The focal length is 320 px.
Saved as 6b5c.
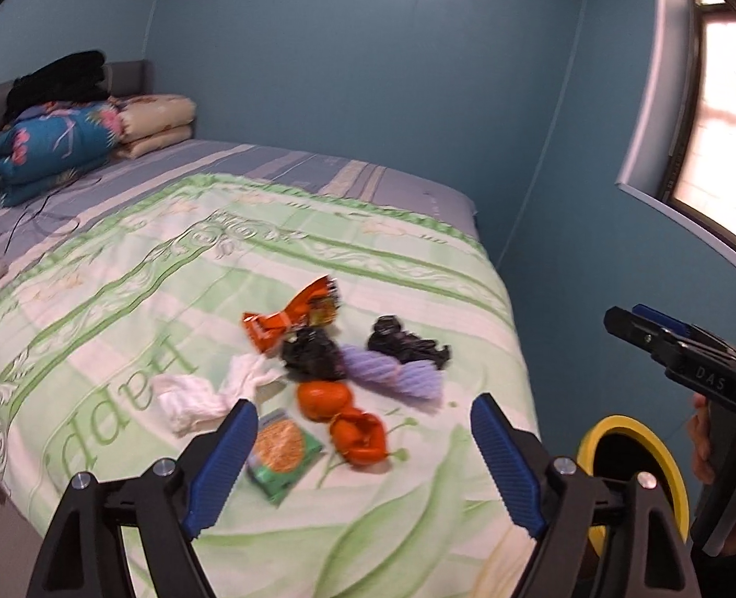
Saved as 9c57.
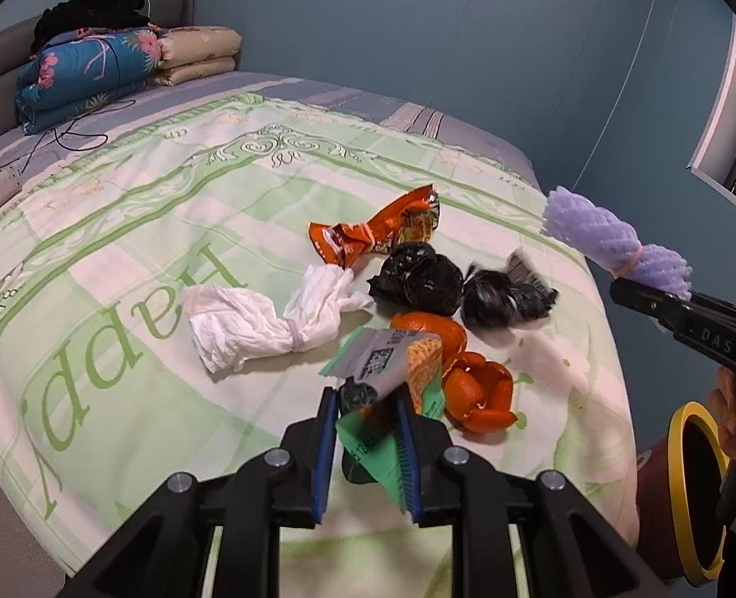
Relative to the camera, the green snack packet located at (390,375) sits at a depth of 11 centimeters.
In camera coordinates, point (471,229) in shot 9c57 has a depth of 43 centimeters.
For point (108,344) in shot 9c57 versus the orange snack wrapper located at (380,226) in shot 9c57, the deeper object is the orange snack wrapper located at (380,226) in shot 9c57.
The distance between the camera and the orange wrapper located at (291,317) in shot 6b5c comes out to 42 centimeters.
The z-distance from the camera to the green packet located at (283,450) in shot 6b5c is 24 centimeters.
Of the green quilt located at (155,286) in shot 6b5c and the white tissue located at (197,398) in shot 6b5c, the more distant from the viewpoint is the green quilt.
